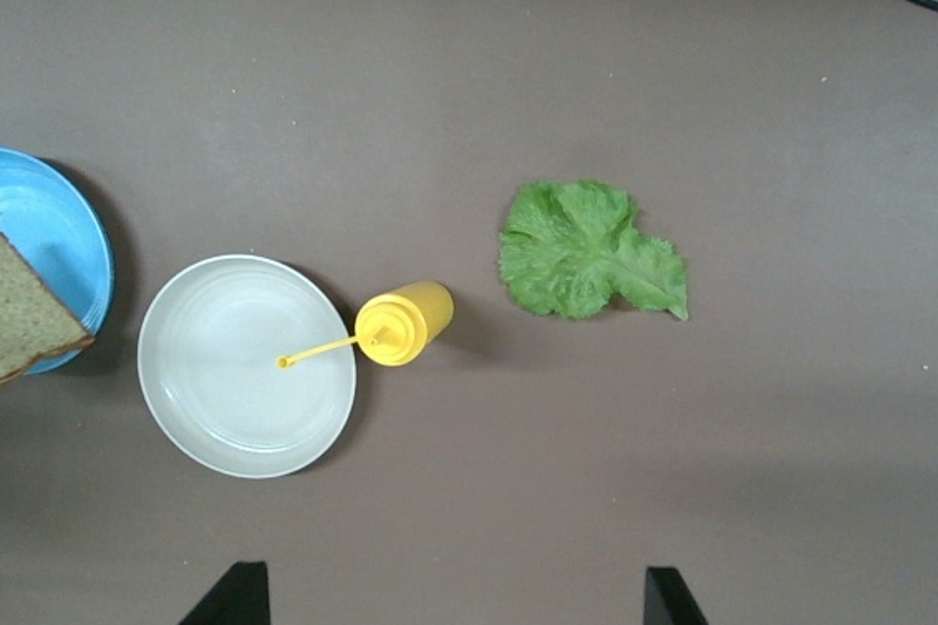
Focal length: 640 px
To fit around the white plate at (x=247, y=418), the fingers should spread 0.192m.
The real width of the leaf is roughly 0.142m.
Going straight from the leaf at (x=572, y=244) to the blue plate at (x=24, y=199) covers 0.483m.
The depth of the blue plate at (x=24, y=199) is 0.560m.
